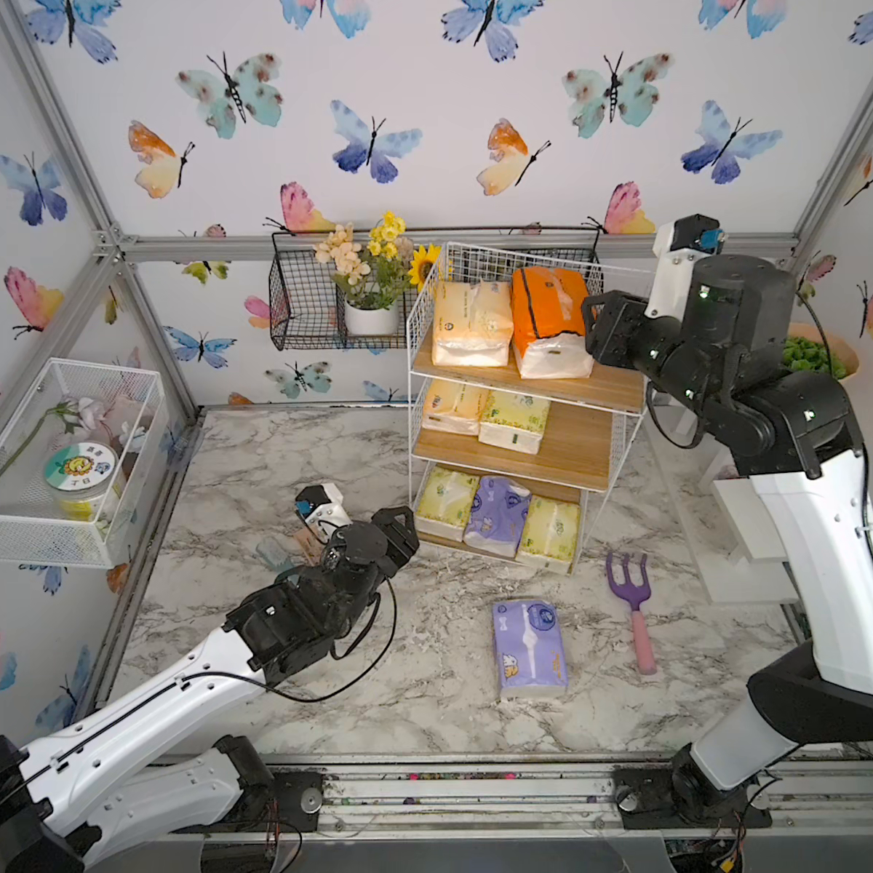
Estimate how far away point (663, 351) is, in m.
0.49
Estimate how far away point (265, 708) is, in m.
0.83
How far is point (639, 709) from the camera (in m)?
0.83
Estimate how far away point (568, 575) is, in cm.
96.5
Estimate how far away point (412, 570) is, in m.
0.98
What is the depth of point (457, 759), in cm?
80.7
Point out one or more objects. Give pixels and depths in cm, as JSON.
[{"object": "yellow green tissue pack", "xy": [507, 420], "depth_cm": 80.0}, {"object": "round green lidded jar", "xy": [78, 475], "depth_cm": 65.9}, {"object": "yellow tissue pack", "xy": [551, 529], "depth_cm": 96.6}, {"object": "purple pink garden fork", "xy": [635, 592], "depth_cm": 95.6}, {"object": "white pot with flowers", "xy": [379, 265], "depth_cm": 86.7}, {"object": "purple tissue pack bottom", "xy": [497, 519], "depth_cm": 98.1}]
